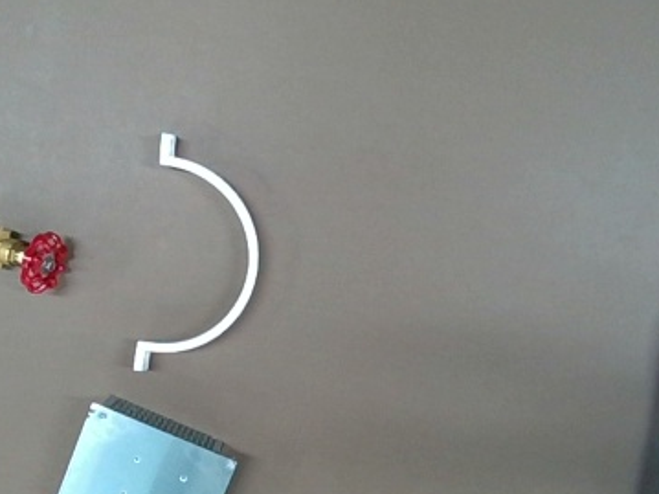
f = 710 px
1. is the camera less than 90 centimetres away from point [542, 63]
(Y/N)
Y
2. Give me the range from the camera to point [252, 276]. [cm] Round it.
Maybe 59 centimetres.
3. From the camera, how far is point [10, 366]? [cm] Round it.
Somewhere near 59 centimetres.
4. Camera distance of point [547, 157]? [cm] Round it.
Maybe 61 centimetres.
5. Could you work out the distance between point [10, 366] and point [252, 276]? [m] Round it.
I'd say 0.23 metres.
